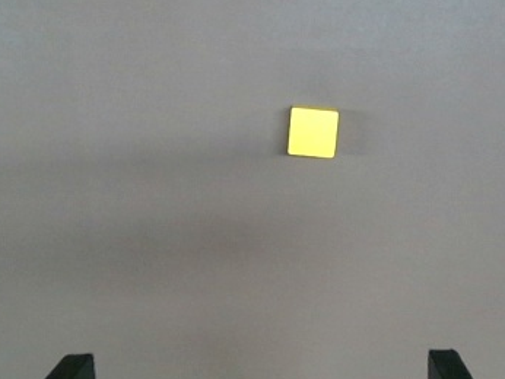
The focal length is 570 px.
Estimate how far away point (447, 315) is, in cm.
67.5
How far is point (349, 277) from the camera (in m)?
0.670
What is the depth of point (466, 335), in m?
0.679
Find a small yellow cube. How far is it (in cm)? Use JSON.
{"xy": [314, 126], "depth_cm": 58.7}
